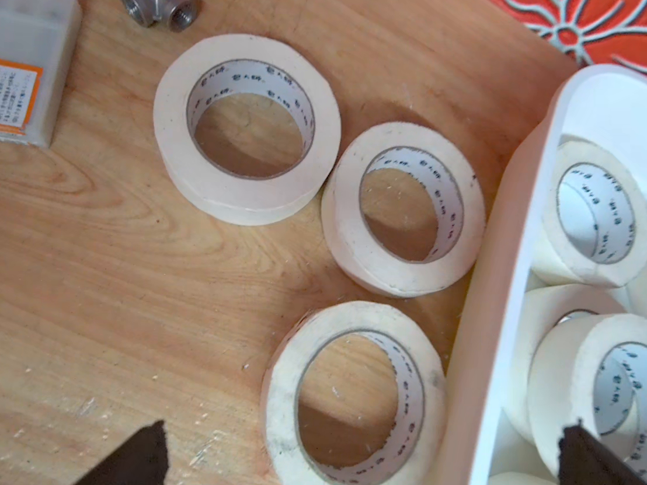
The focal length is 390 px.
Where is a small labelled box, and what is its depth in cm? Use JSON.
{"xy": [6, 81], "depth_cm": 22.9}
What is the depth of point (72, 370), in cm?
21.9
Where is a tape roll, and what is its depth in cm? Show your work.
Pixel: (235, 64)
Endpoints: (176, 59), (313, 196)
Apparent size = √((313 − 176)² + (196 − 59)²) = 194 px
True size ≈ 11.8 cm
Distance from the camera = focal length × true size / apparent size = 390 × 11.8 / 194 = 23.7 cm
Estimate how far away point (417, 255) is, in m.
0.304
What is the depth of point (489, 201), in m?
0.339
